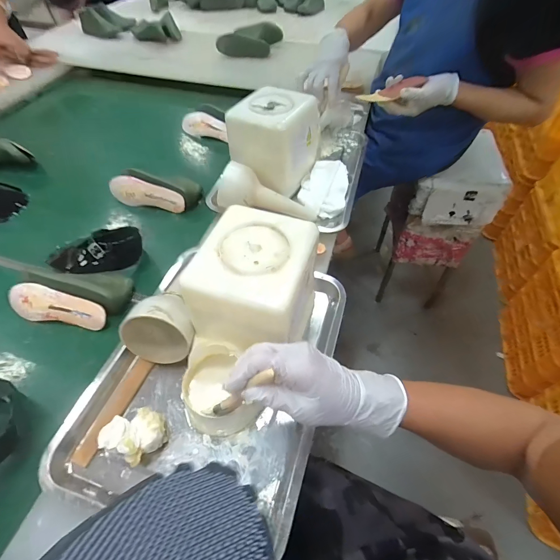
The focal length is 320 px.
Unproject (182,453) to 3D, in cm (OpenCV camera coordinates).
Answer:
(-11.8, 20.9, 38.9)

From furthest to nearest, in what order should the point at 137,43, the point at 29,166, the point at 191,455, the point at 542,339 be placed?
the point at 137,43 > the point at 542,339 > the point at 29,166 > the point at 191,455

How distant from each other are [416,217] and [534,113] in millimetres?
378

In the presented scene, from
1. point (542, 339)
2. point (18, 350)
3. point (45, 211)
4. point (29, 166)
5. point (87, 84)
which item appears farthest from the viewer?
point (87, 84)

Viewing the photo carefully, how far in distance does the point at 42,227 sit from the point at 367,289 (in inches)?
47.46

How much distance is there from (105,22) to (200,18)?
15.95 inches

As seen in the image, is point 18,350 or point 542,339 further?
point 542,339

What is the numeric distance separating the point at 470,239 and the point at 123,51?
57.24 inches

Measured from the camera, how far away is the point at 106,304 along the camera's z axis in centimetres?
53.7

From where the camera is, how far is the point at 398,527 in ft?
1.420

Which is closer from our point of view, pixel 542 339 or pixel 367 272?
pixel 542 339

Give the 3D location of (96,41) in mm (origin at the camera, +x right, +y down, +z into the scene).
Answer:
(-708, -920, 1242)

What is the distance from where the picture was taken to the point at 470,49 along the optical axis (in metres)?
0.686

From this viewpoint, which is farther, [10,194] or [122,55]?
[122,55]

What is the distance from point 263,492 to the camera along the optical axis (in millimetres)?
362

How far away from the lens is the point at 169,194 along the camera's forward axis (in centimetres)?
72.2

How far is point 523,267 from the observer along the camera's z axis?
4.083 feet

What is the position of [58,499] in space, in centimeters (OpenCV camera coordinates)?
(-24.2, 24.0, 35.2)

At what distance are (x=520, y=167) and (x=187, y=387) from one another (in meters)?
1.860

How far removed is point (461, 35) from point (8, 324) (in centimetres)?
106.0

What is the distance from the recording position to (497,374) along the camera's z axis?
3.935 ft

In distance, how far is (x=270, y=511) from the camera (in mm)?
345

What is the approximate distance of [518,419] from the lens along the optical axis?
301 mm
